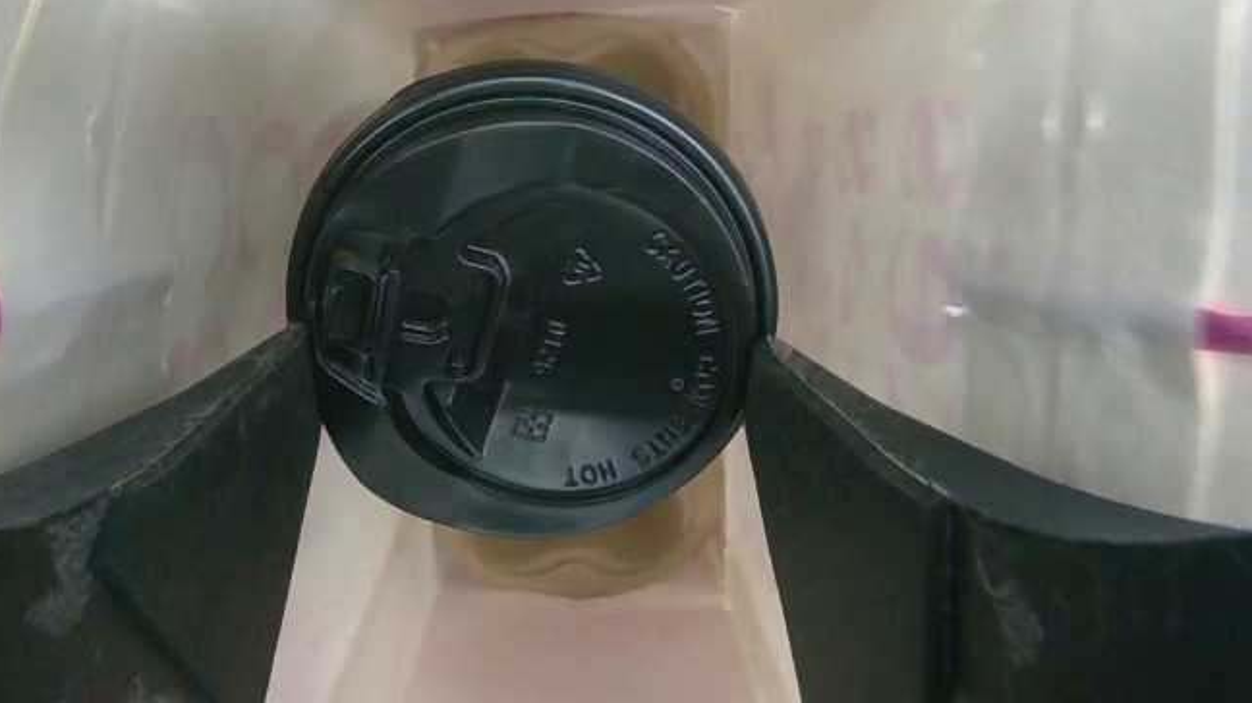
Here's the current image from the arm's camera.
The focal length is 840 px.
Ignore everything else; how wide is the black lid? Use cm. Tell me briefly.
Close to 7.7cm.

